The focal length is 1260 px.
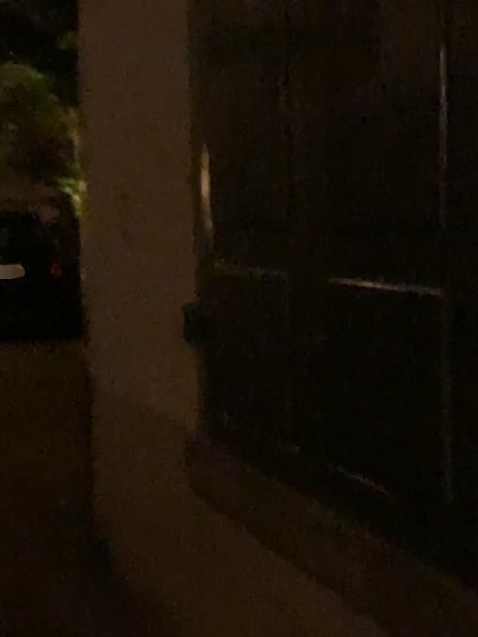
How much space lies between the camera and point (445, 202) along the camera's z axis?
2.02 m

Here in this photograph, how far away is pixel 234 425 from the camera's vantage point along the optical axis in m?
3.04

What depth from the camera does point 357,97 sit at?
2.28 meters

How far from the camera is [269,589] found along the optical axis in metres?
2.87

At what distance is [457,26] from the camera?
195 cm

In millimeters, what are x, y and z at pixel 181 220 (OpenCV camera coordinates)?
(-167, -286, 3654)

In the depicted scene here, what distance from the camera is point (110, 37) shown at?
12.1ft

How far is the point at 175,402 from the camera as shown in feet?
11.9

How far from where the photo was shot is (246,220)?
2885 mm

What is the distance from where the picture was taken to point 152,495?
3792 millimetres
